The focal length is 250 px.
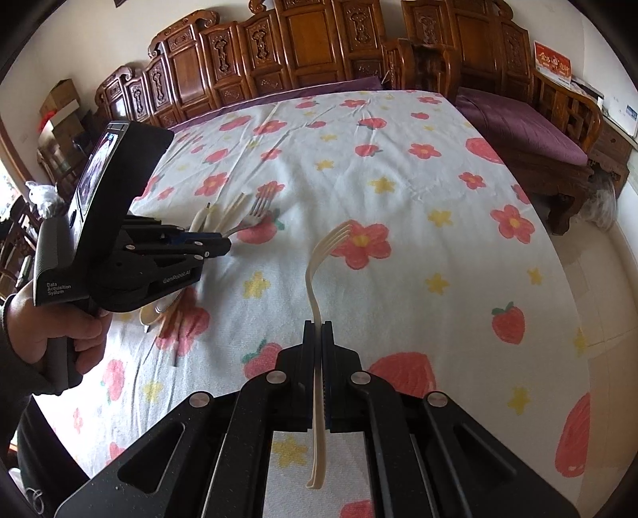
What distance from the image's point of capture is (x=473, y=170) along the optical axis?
0.24 meters

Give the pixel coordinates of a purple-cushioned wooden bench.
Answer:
(530,132)

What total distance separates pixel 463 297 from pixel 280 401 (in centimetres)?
15.6

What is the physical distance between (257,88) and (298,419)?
52.42 inches

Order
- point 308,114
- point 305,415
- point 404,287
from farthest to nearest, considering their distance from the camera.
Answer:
point 308,114 → point 404,287 → point 305,415

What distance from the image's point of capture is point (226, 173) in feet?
1.08

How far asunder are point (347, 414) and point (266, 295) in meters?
0.14

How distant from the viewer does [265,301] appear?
194 millimetres

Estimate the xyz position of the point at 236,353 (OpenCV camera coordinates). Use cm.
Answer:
(-6.2, 6.4, 17.3)

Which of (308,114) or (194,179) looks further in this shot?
(308,114)

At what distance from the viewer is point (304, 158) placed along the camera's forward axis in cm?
30.7

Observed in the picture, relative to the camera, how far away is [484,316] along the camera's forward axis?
152 millimetres

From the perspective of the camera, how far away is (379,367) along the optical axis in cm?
15.0

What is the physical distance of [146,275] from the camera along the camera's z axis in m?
0.11

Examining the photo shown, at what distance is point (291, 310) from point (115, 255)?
131 mm

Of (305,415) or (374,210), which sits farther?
(374,210)

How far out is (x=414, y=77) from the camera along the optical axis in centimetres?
45.6

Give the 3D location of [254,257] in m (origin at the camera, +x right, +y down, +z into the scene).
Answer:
(-0.059, -0.011, 0.223)
